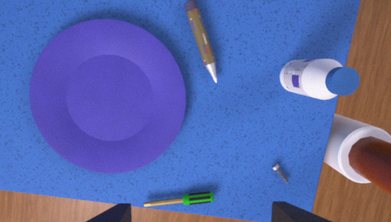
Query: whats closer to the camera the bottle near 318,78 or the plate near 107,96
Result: the bottle
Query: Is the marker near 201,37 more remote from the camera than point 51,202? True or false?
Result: false
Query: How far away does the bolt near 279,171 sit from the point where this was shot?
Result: approximately 17.8 inches
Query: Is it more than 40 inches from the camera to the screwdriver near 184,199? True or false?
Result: false
